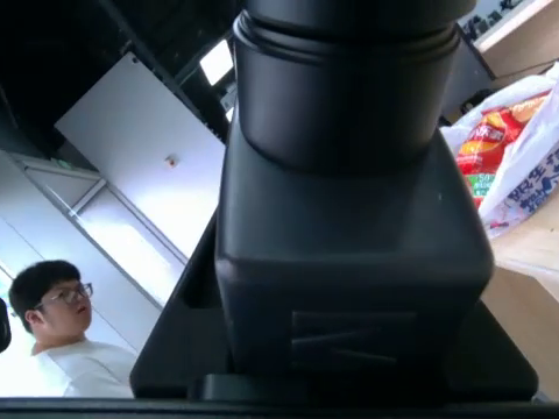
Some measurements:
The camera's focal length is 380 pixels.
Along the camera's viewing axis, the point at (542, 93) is 529 mm out.
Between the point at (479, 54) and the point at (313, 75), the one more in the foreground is the point at (313, 75).
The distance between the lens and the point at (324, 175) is 60 mm.
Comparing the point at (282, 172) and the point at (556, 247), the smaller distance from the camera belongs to the point at (282, 172).
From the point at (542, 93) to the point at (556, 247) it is 252 mm.
